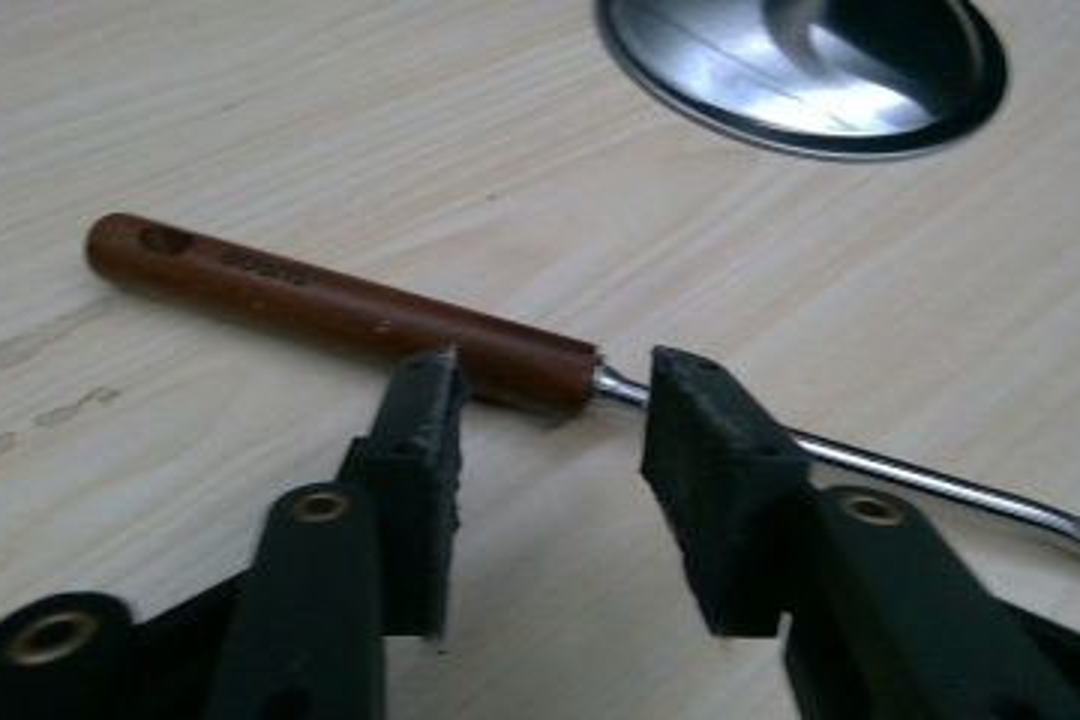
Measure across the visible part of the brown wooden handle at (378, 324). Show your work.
Actual size ≈ 12.3 cm
Opposite edges: (89, 243), (588, 384)
Size in the image = sqrt((588 - 89)^2 + (384 - 243)^2) = 519 px
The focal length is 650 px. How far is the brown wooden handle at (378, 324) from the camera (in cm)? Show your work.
Depth = focal length * actual size / size in the image = 650 * 12.3 / 519 = 15.4 cm
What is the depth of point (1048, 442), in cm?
15.4
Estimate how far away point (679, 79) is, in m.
0.217
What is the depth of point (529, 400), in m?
0.145
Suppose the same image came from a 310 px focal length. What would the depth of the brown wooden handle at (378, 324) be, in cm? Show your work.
Depth = focal length * actual size / size in the image = 310 * 12.3 / 519 = 7.3 cm
